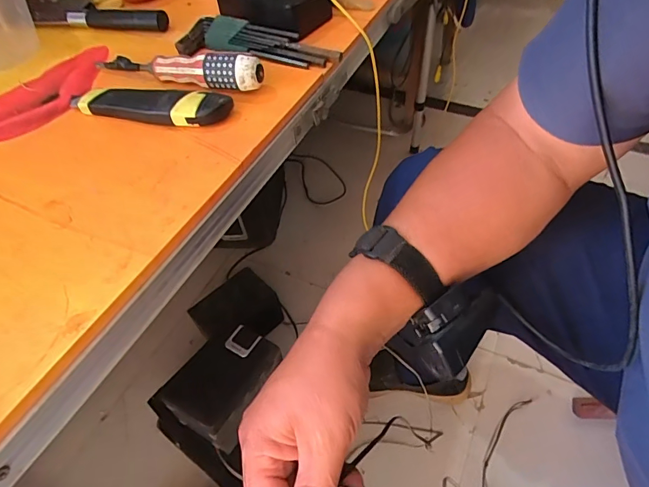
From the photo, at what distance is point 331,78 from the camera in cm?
44.8

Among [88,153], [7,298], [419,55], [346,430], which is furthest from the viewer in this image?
[419,55]

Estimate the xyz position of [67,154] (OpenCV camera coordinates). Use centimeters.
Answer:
(-21.8, -7.5, 36.7)

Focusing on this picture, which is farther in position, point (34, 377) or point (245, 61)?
point (245, 61)

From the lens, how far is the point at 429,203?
0.286 m

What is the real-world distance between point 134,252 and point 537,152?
0.927ft

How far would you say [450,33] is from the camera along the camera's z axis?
36.42 inches

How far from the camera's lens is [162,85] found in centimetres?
42.6

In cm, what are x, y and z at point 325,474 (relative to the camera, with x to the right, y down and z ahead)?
(0.1, 13.0, 23.1)

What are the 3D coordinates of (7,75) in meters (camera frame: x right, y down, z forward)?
(-0.344, -0.182, 0.476)

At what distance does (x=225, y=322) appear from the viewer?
77.4cm

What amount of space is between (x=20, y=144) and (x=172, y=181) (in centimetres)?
15.9

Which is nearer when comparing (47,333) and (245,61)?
(47,333)

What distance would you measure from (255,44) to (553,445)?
2.440ft

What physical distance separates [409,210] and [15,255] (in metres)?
0.276

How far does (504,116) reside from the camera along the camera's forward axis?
0.962 ft

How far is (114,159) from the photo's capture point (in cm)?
36.2

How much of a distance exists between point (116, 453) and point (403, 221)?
0.691 meters

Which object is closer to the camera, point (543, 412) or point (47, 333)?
point (47, 333)

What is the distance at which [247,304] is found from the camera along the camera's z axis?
2.686 feet

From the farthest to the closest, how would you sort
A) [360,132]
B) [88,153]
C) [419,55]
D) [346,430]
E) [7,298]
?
1. [360,132]
2. [419,55]
3. [88,153]
4. [7,298]
5. [346,430]

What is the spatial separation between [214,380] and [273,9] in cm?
45.7

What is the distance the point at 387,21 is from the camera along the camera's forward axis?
55.3 centimetres
